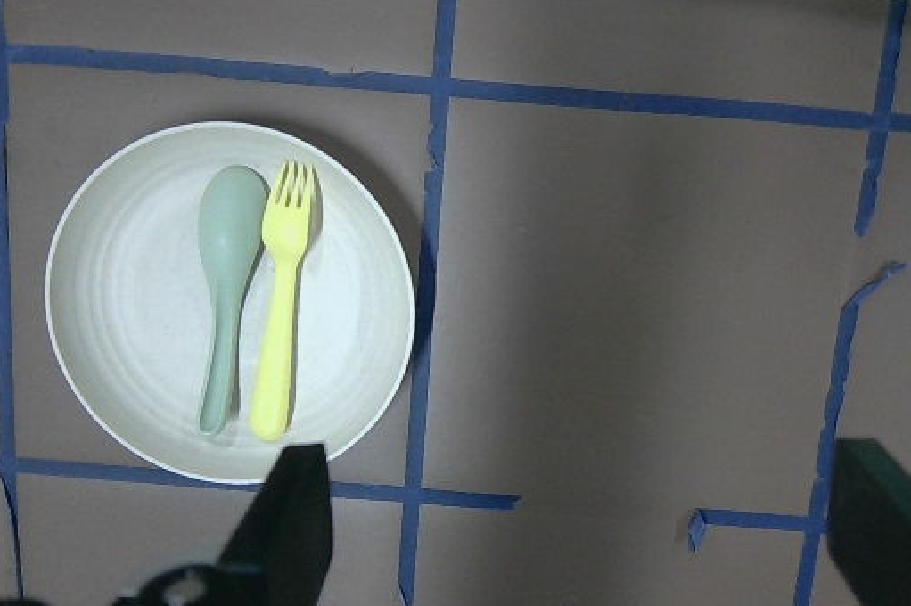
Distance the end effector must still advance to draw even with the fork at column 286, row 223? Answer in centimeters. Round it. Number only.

29

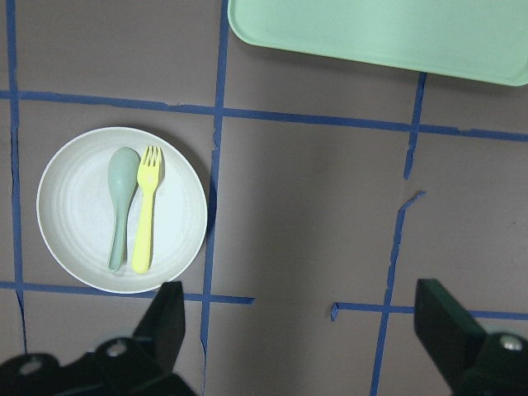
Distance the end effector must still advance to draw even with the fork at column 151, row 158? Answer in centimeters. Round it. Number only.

30

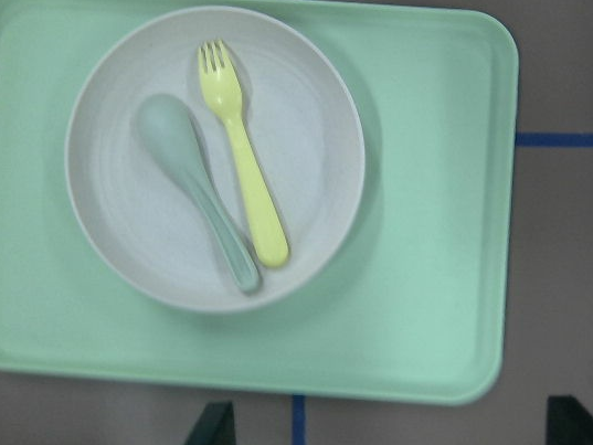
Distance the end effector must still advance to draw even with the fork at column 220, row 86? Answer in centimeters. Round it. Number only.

20

